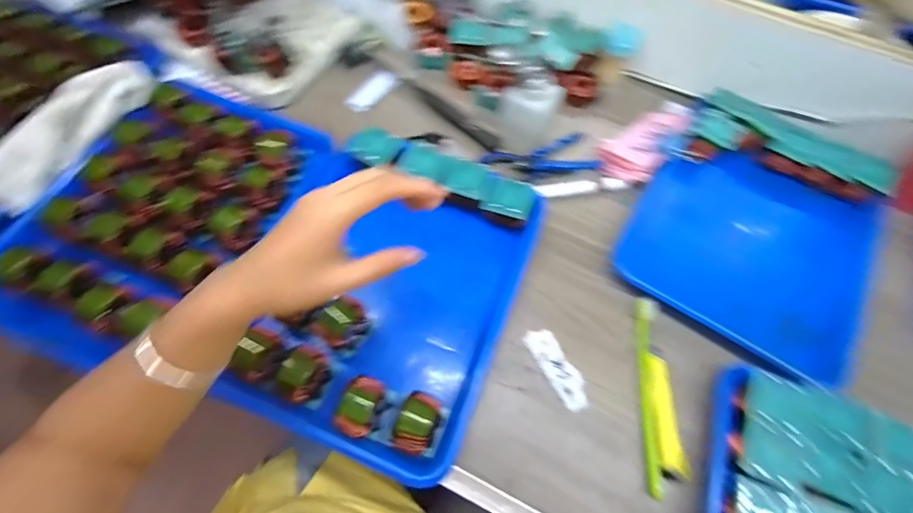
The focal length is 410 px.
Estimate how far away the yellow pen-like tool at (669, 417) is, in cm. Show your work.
Opposite edges: (651, 351), (677, 477)
Physical size across the view ≈ 12.4 cm
Size in pixels = √((677 − 651)² + (477 − 351)²) = 129 px
Distance from the camera = focal length × physical size / size in pixels = 410 × 12.4 / 129 = 39.4 cm
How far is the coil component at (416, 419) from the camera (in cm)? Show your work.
Opposite edges: (429, 395), (404, 452)
Physical size across the view ≈ 5.5 cm
Size in pixels = √((429 − 404)² + (452 − 395)²) = 62 px
Distance from the camera = focal length × physical size / size in pixels = 410 × 5.5 / 62 = 36.4 cm
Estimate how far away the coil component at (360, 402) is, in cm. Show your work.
Opposite edges: (376, 379), (345, 435)
Physical size across the view ≈ 5.7 cm
Size in pixels = √((376 − 345)² + (435 − 379)²) = 64 px
Distance from the camera = focal length × physical size / size in pixels = 410 × 5.7 / 64 = 36.5 cm
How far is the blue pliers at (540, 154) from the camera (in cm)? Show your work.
Opposite edges: (479, 159), (599, 166)
Physical size across the view ≈ 15.1 cm
Size in pixels = √((599 − 479)² + (166 − 159)²) = 120 px
Distance from the camera = focal length × physical size / size in pixels = 410 × 15.1 / 120 = 51.6 cm
